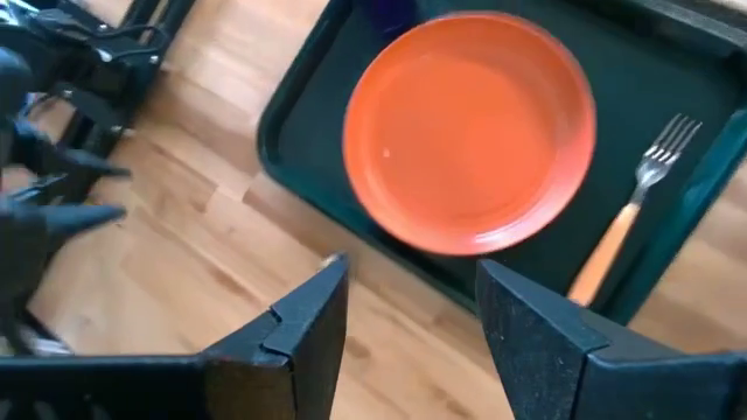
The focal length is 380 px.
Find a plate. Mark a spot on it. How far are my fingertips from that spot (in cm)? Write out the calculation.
Where the fingertips would meet: at (417, 275), depth ≈ 10.9 cm
Plate: at (474, 147), depth ≈ 41.3 cm
Forward = object depth − fingertip depth = 41.3 − 10.9 = 30.4 cm
Right of the fingertips ≈ 9.2 cm
Down from the fingertips ≈ -8.8 cm
Total distance = √(forward² + right² + down²) = √(30.4² + 9.2² + (-8.8)²) = 33.0 cm
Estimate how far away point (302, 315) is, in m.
0.070
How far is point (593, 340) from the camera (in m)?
0.063
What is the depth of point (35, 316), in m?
0.553
